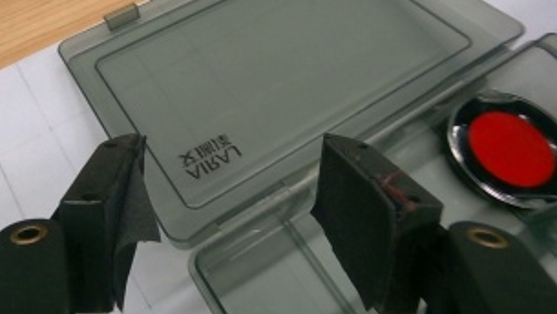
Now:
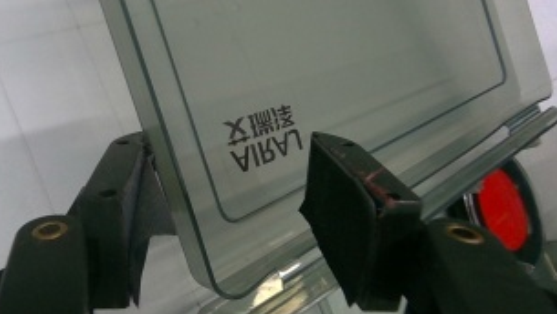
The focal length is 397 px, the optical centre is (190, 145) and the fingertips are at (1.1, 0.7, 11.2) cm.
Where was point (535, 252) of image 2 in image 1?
out of view
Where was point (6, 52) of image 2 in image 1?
[61, 129]
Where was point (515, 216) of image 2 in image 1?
[531, 151]
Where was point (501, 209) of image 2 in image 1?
[506, 147]
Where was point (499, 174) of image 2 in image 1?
[496, 114]
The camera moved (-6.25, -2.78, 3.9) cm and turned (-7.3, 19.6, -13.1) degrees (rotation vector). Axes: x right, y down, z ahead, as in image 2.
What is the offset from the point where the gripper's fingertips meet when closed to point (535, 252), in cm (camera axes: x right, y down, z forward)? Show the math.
In image 1: out of view, so can't triangulate
Estimated depth ≈ 18.3 cm
Right of the camera ≈ 16.1 cm
Down from the camera ≈ 5.0 cm
From the fingertips = (right, down, depth) - fingertips = (16.1, 5.0, 18.3) - (1.1, 0.7, 11.2) = (15.0, 4.3, 7.1) cm
Between the fingers? no
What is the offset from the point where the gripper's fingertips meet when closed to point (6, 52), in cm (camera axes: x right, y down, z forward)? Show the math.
In image 1: (61, 129)
Lens distortion: small
Corrected for the turn = (61, 129) rotated by (7.3, -19.6, 13.1) degrees = (-104, 16)
Parallax in x = -104 - 6 = -110 px
Pixels from centre = -104 - 190 = -294 px
Depth = (focal length × move right - pixels from centre × move ahead) / parallax = (397 × (-6.25) - (-294) × 3.9) / (-110) = (-2481.25 - (-1146.6)) / (-110) = -1334.65 / (-110) = 12.1 cm
Right of the camera = (x - centre x) × depth / focal length = (6 - 190) × 12.1 / 397 = -5.6 cm
Down from the camera = (y - centre y) × depth / focal length = (52 - 145) × 12.1 / 397 = -2.8 cm
From the fingertips = (right, down, depth) - fingertips = (-5.6, -2.8, 12.1) - (1.1, 0.7, 11.2) = (-6.7, -3.5, 0.9) cm
Between the fingers? no
